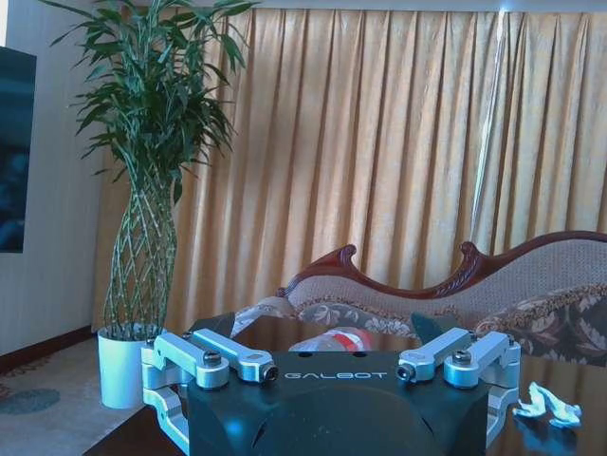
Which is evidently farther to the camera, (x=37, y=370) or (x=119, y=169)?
(x=119, y=169)

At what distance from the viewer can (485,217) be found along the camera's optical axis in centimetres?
220.5

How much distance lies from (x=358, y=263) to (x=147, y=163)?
1.32 metres

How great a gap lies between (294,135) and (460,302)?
4.623ft

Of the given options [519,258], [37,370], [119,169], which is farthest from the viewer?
[119,169]

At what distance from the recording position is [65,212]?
2.31 meters

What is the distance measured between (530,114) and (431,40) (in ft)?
2.44

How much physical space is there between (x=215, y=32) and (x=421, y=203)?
1517 millimetres

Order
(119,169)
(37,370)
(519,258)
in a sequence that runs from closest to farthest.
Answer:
(519,258)
(37,370)
(119,169)

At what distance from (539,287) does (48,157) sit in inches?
104.77

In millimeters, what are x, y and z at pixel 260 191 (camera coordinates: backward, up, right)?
(-2441, 273, -293)

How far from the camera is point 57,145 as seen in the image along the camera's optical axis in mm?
2200

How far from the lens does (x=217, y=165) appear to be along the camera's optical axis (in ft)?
8.11

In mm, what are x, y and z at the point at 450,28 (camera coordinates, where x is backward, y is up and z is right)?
(-2227, 1237, 880)

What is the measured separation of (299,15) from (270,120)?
0.69 m

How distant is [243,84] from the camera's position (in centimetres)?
243.3

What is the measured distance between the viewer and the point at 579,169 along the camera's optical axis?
2159 millimetres

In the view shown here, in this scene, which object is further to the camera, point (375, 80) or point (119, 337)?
point (375, 80)

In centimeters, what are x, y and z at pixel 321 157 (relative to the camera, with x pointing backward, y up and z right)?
(-238.0, 48.5, 10.8)

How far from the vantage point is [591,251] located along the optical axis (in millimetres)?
1624

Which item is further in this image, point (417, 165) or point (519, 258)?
point (417, 165)

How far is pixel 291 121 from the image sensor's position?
94.33 inches

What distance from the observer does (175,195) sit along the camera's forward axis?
203.5cm
